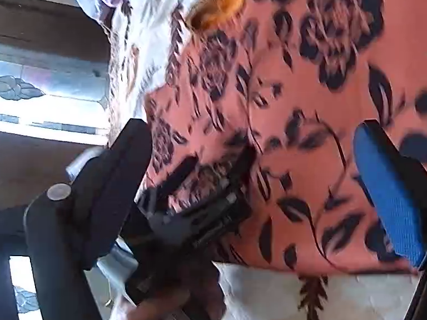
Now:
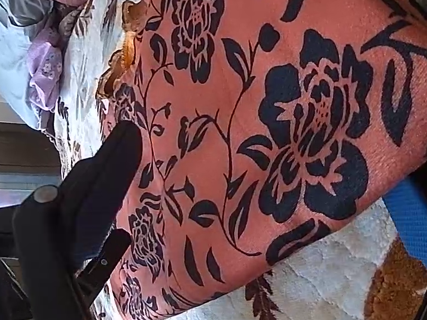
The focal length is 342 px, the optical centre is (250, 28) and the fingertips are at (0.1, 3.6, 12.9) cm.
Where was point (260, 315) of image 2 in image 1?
[306, 295]
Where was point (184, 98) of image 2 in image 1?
[303, 91]
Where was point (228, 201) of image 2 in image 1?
[325, 213]
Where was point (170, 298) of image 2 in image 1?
[224, 251]
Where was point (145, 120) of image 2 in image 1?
[247, 87]
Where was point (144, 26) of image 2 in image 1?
out of view
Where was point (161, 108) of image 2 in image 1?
[270, 84]
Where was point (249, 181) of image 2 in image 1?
[356, 209]
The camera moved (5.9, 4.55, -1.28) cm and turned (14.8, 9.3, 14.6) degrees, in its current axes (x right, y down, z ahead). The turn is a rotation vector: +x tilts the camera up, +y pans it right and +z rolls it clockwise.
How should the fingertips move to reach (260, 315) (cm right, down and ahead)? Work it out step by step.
Match in image 1: (306, 295)
Lens distortion: too large to triangulate
Estimated depth ≈ 15.2 cm
Right of the camera ≈ 0.6 cm
Down from the camera ≈ 17.3 cm
From the fingertips = (right, down, depth) - fingertips = (0.6, 17.3, 15.2) - (0.1, 3.6, 12.9) = (0.5, 13.7, 2.3) cm
Between the fingers? no
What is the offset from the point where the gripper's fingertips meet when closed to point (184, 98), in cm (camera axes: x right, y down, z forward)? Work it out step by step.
Match in image 1: (303, 91)
Lens distortion: small
Corrected for the turn = (303, 91) rotated by (-14.8, -9.3, -14.6) degrees = (276, 177)
Disparity in x = 276 - 184 = 92 px
Pixels from centre = 276 - 250 = 26 px
Depth = (focal length * move right - pixels from centre * move ahead) / disparity = (342 * 5.9 - 26 * (-1.28)) / 92 = (2017.8 - (-33.28)) / 92 = 2051.08 / 92 = 22.3 cm
Right of the camera ≈ -4.4 cm
Down from the camera ≈ 4.7 cm
From the fingertips = (right, down, depth) - fingertips = (-4.4, 4.7, 22.3) - (0.1, 3.6, 12.9) = (-4.5, 1.1, 9.4) cm
Between the fingers? no
